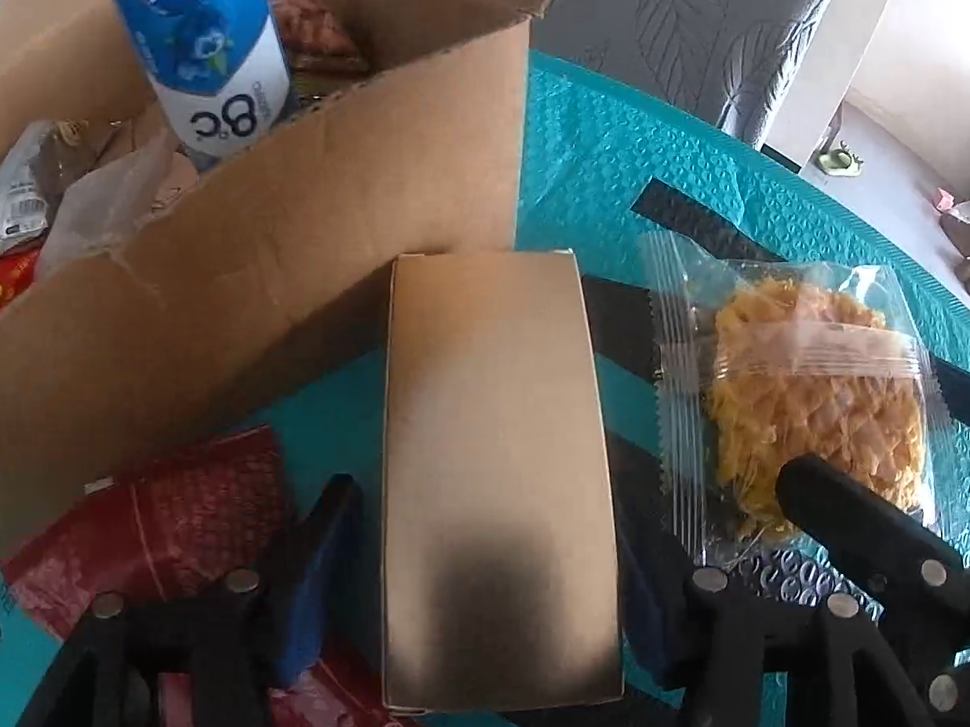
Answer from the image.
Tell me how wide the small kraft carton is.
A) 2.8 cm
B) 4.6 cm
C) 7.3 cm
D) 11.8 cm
B)
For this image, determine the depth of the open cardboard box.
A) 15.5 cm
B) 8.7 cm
B)
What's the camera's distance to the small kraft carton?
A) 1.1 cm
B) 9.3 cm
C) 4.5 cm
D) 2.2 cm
B)
